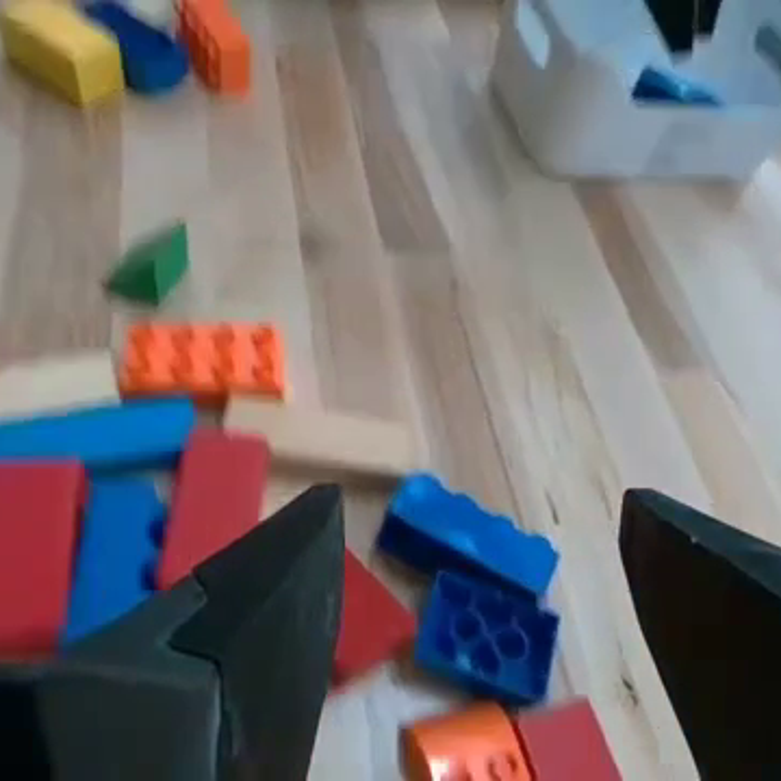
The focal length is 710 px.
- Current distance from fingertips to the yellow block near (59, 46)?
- about 38.2 cm
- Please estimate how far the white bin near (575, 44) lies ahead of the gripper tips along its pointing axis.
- about 32.8 cm
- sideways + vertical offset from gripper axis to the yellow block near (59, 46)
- left 20.2 cm, up 9.8 cm
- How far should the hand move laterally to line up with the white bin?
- right 7.1 cm
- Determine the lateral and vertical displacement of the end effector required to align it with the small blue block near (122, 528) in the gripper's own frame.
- left 10.9 cm, down 6.5 cm
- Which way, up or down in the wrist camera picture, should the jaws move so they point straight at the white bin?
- up
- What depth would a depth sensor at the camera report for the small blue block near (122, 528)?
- about 22.9 cm
